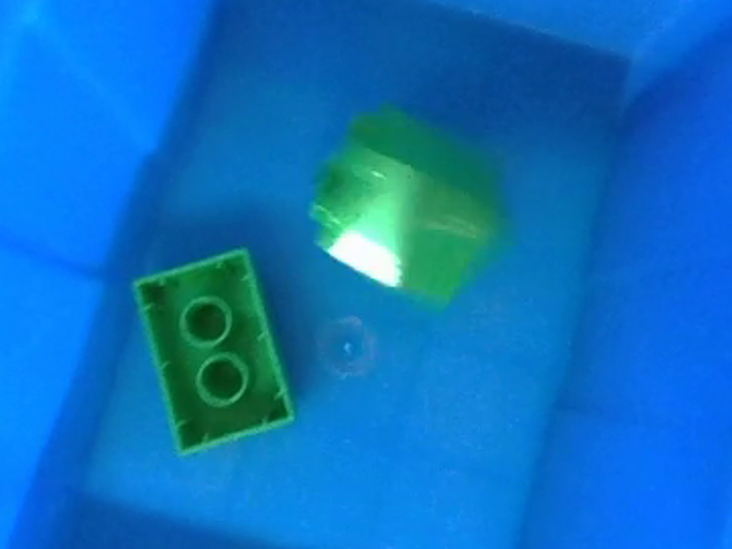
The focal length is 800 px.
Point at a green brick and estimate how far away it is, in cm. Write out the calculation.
Position in the image: (202, 308)
Edge pixels: (188, 264), (238, 436)
Apparent size = sqrt((238 - 188)^2 + (436 - 264)^2) = 179 px
Real size ≈ 4.8 cm
Depth = focal length * real size / apparent size = 800 * 4.8 / 179 = 21.5 cm
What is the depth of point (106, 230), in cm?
19.4
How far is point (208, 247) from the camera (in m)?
0.235
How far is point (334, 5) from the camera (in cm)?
24.4
